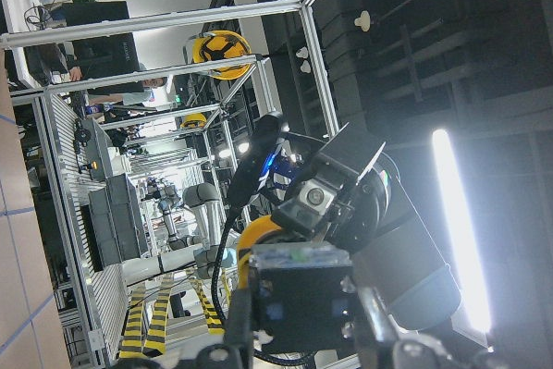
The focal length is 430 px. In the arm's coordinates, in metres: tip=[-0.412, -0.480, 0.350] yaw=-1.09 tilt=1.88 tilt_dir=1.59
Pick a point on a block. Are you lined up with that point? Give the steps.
Block: at (299, 291)
Where the gripper would land if lowered straight down: left of the picture
Offset right in the picture ≈ 0.009 m
Offset up in the picture ≈ -0.024 m
Picture right, in the arm's axes = (cos(yaw), sin(yaw)) = (cos(-1.09), sin(-1.09)) = (0.462, -0.887)
Picture up, in the arm's axes = (-sin(yaw), cos(yaw)) = (0.887, 0.462)
Move = offset right × picture right + offset up × picture up = 0.009 × (0.462, -0.887) + (-0.024) × (0.887, 0.462) = (-0.017, -0.019) m
New position = tip + move = (-0.412, -0.480) + (-0.017, -0.019) = (-0.429, -0.499) m
Distance to move = √((-0.017)² + (-0.019)²) = 0.025 m
Lined up (within 0.02 m)? 0.025 ≥ 0.02, so no
